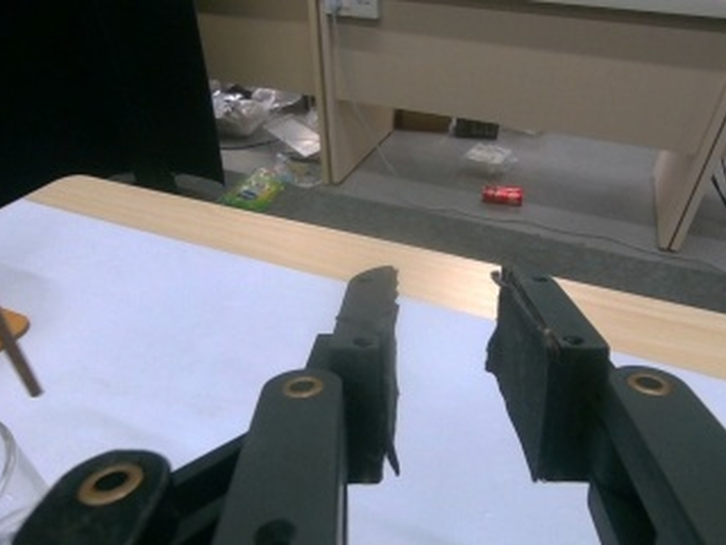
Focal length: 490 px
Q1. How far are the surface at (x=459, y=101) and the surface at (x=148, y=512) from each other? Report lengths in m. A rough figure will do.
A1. approximately 1.6 metres

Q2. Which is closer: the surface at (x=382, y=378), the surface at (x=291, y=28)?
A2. the surface at (x=382, y=378)

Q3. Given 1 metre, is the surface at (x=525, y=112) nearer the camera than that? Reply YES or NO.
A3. NO

